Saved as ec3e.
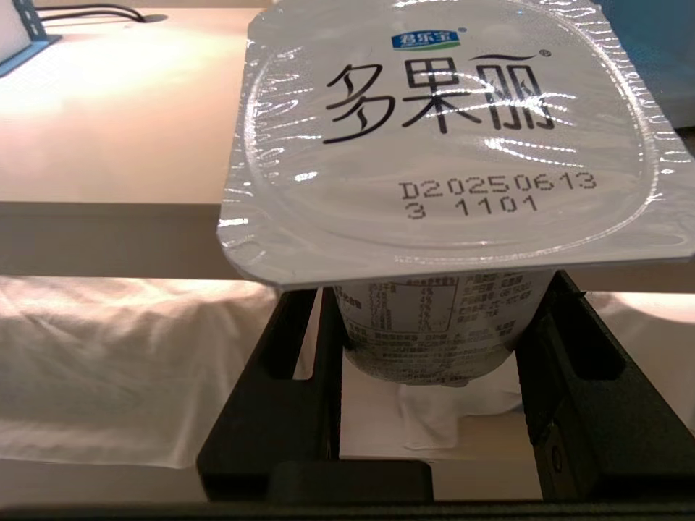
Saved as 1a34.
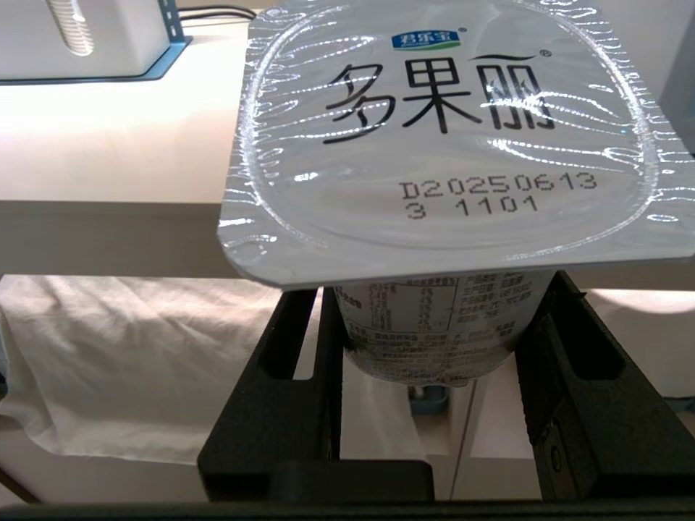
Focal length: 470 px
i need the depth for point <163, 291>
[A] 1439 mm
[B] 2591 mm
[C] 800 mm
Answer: C
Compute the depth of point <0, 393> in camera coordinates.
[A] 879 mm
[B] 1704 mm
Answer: A
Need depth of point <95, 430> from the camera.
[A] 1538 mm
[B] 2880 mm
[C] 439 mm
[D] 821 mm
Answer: D
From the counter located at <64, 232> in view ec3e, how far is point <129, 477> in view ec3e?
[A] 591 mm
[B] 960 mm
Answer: A
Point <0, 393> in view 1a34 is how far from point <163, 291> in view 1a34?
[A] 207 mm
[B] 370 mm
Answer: B
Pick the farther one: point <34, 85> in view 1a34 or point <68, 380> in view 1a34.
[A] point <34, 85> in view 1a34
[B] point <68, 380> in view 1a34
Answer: B
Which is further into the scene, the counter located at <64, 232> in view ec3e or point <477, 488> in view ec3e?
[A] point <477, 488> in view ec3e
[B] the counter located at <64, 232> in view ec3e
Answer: A
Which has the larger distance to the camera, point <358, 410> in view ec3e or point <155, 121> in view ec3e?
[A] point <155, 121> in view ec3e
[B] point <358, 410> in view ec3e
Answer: B
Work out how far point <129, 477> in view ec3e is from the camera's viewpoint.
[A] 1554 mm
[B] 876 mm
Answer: B
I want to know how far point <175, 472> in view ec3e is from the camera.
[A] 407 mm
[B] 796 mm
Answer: B
